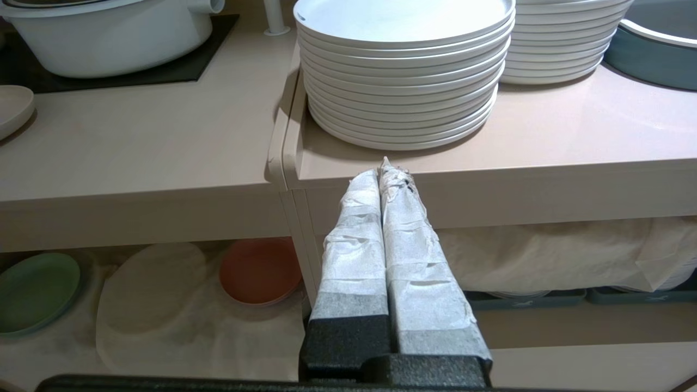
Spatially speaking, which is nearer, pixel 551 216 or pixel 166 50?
pixel 551 216

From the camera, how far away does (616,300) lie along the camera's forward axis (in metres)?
0.760

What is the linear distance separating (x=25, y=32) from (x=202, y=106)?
0.331 m

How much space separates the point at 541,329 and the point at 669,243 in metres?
0.287

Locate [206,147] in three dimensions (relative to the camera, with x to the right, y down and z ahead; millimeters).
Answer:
(-179, -61, 428)

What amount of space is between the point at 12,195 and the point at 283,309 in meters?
0.461

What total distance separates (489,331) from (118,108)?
0.794 metres

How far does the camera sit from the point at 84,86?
578 millimetres

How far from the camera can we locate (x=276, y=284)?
2.440 feet

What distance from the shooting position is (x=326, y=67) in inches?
13.58

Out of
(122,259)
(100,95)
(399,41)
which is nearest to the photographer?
(399,41)

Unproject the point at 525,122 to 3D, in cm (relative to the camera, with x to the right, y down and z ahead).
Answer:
(20.5, -8.8, 41.4)

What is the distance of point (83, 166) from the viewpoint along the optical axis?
418 millimetres

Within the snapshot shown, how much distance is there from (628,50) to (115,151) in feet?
2.235

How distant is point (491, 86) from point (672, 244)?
578mm

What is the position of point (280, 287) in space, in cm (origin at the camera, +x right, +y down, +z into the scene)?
(-15.2, 19.0, 73.7)

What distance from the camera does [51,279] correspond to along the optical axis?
2.656 feet

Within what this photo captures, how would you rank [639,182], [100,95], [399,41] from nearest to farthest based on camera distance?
[399,41], [639,182], [100,95]

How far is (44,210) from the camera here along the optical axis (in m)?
0.389

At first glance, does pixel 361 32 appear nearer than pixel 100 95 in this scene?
Yes

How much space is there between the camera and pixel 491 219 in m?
0.415

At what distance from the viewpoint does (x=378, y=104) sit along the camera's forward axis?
345 millimetres

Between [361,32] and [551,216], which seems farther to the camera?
[551,216]
